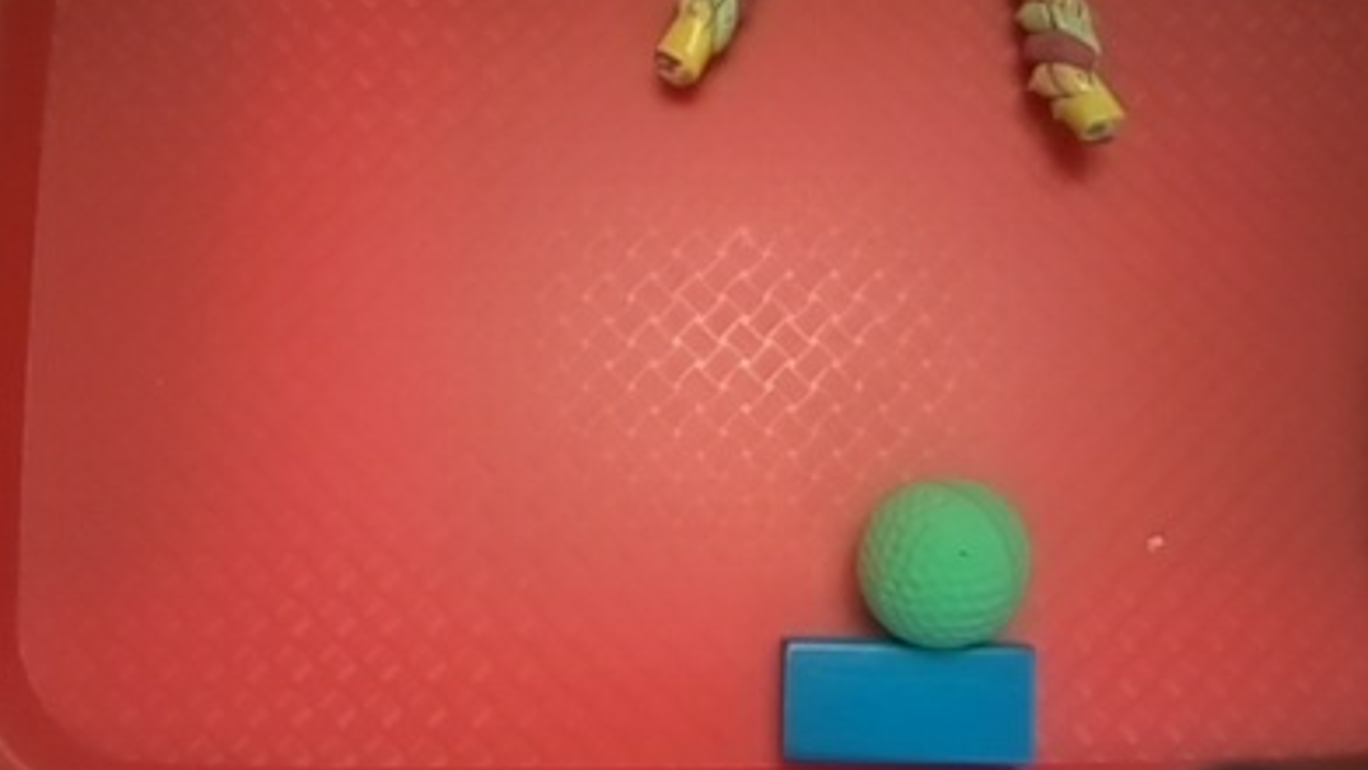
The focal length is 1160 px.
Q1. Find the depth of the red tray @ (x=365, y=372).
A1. 30.0 cm or so.

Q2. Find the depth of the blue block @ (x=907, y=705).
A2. 28.4 cm or so.

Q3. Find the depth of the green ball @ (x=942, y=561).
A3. 27.9 cm or so.

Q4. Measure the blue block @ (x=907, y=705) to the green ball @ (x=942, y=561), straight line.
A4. The distance is about 3.7 cm.

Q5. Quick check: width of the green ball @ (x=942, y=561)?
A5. Roughly 4.2 cm.

